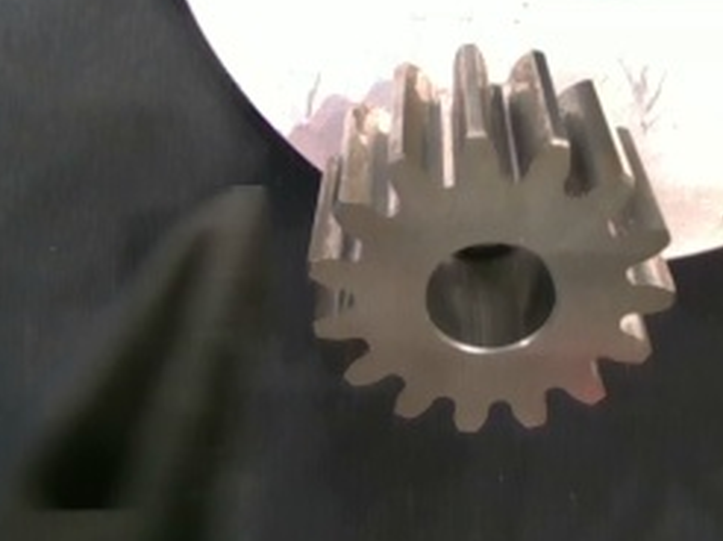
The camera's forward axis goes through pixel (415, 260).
How many cm is the gear from the camera along each axis? The axes are x forward, y left, z up; give signed x, y, z. Answer: 10.7, -0.9, 0.3
